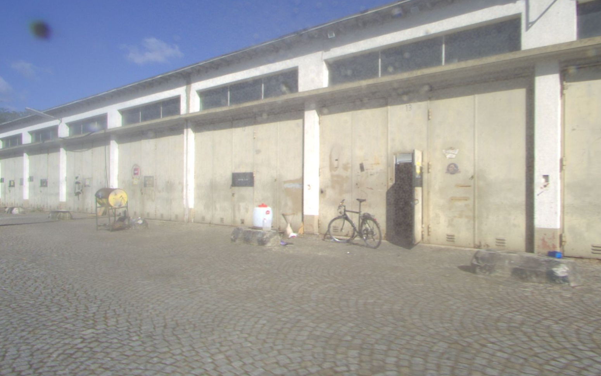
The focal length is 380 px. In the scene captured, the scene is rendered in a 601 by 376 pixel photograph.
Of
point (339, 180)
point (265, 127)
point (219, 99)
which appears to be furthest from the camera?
point (219, 99)

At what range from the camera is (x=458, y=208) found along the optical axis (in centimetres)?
840

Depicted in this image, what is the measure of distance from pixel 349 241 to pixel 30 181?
2575 centimetres

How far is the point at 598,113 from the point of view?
6.71 metres

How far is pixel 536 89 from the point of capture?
7.37 metres

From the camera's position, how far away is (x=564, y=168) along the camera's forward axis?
23.2 ft

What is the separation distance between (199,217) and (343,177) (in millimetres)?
6674

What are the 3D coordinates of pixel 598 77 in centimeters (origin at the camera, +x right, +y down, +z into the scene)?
(560, -199, 672)

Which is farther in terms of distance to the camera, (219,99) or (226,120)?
(219,99)

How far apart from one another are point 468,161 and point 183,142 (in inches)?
435

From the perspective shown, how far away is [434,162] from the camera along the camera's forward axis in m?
8.75

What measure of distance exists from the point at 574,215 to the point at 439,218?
2.65 meters

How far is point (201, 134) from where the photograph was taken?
14.6m

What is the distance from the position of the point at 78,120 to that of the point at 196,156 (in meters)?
11.1

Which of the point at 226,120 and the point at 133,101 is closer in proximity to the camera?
the point at 226,120

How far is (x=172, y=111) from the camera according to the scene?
16.0m

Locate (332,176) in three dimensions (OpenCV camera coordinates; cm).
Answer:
(90, -31, 1067)

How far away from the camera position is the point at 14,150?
93.1 feet

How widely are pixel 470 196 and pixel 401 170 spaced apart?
7.42m

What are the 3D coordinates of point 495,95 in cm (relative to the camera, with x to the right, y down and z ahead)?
(421, -192, 789)

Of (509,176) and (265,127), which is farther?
(265,127)

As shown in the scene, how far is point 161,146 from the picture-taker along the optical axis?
1634 centimetres

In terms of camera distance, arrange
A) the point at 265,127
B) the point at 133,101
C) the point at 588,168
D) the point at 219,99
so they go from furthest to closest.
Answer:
the point at 133,101 → the point at 219,99 → the point at 265,127 → the point at 588,168
